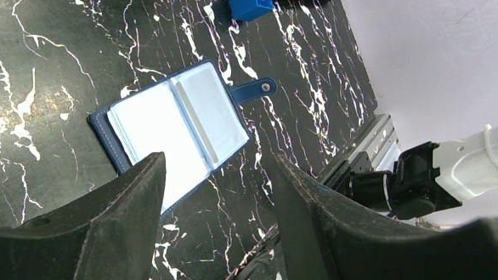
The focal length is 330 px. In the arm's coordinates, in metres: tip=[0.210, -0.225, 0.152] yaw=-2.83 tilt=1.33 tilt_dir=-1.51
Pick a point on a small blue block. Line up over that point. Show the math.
Small blue block: at (251, 0)
Spot straight below the gripper: (82, 190)
Offset right in the picture ≈ 0.143 m
Offset up in the picture ≈ 0.227 m
Picture right, in the arm's axes = (cos(yaw), sin(yaw)) = (cos(-2.83), sin(-2.83)) = (-0.952, -0.307)
Picture up, in the arm's axes = (-sin(yaw), cos(yaw)) = (0.307, -0.952)
Move = offset right · picture right + offset up · picture up = 0.143 · (-0.952, -0.307) + 0.227 · (0.307, -0.952) = (-0.066, -0.260) m
Target = tip + move = (0.210, -0.225) + (-0.066, -0.260) = (0.144, -0.485) m
Distance to move = √((-0.066)² + (-0.260)²) = 0.268 m
Already lined up (within 0.02 m)? 0.268 ≥ 0.02, so no
